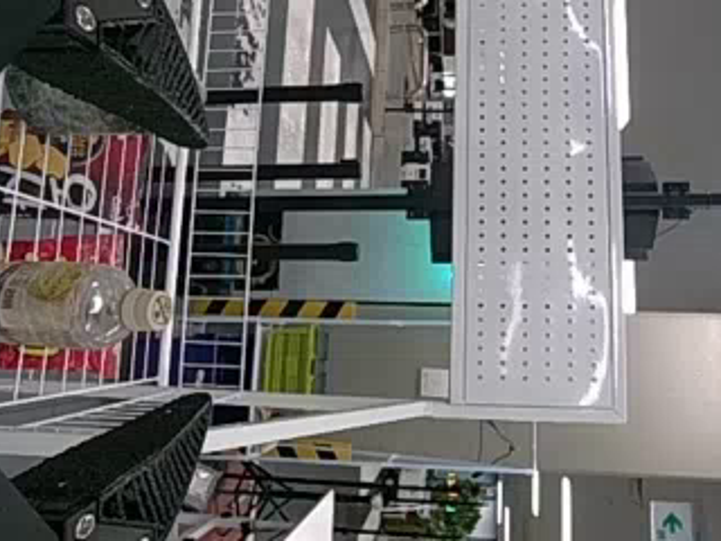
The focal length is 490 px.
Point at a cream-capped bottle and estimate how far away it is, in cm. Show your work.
Pixel: (61, 303)
Endpoints: (84, 262), (84, 348)
Apparent span = 348 - 262 = 86 px
Actual span ≈ 6.1 cm
Depth = focal length · actual span / apparent span = 490 · 6.1 / 86 = 34.8 cm
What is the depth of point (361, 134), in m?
5.83
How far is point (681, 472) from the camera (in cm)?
195.1
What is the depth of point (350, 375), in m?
2.17
